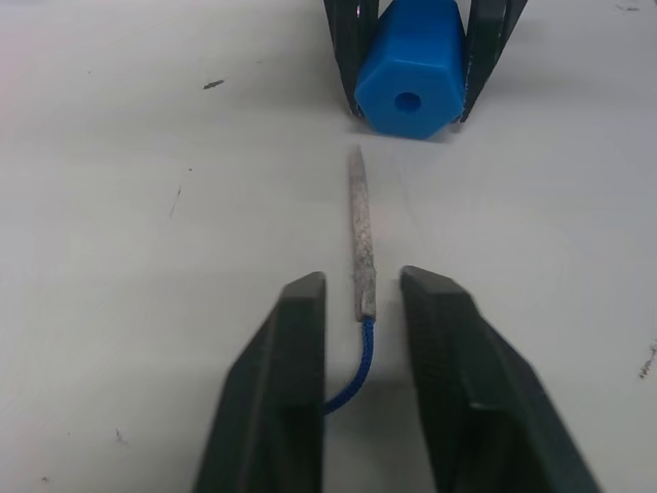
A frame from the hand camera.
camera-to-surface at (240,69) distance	0.150m.
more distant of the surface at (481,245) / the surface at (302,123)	The surface at (302,123).
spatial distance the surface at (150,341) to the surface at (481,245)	0.093m.
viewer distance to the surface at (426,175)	0.124m.
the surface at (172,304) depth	0.110m.
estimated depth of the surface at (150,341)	0.106m.
